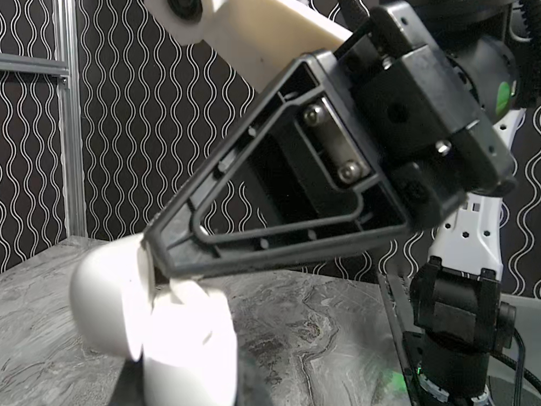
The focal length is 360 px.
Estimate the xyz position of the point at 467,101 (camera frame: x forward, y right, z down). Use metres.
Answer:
(0.127, 0.060, -0.031)

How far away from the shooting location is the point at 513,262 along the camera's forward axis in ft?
2.493

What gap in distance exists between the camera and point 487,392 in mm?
484

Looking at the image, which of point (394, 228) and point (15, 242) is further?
point (15, 242)

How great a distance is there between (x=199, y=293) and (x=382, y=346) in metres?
0.539

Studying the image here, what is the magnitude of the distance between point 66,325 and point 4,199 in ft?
1.114

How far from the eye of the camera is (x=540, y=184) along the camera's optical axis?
72.0cm

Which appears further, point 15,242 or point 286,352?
point 15,242

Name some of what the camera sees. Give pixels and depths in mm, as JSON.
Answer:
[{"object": "white charging case", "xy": [191, 405], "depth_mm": 72}]

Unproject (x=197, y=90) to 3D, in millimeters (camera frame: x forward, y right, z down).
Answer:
(766, -163, -232)

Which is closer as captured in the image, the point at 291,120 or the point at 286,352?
the point at 291,120

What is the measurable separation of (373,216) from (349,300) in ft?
1.939

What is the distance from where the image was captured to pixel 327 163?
13.2 cm

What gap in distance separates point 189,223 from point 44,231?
34.18 inches

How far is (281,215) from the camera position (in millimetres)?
152

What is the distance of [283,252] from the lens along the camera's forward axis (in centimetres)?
11.5

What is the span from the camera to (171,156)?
81.8cm

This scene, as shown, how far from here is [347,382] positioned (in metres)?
0.500
